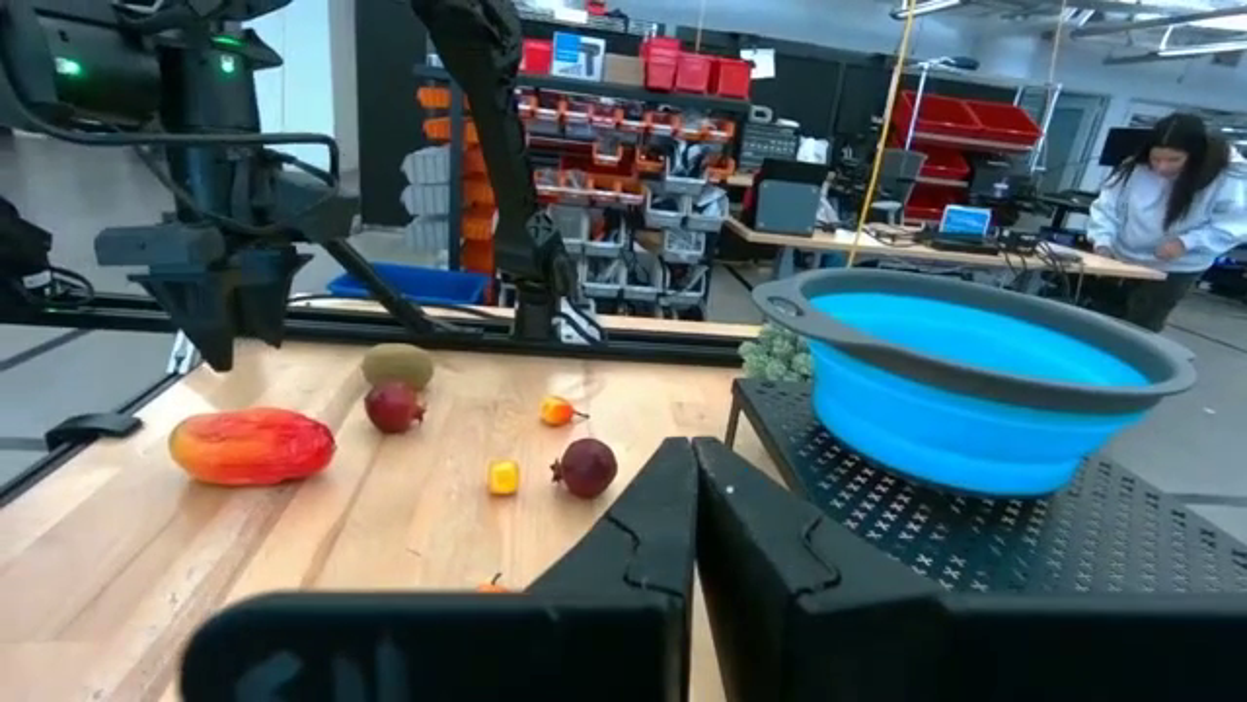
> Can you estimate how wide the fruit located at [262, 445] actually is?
About 0.06m
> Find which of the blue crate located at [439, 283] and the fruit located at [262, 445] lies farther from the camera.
The blue crate
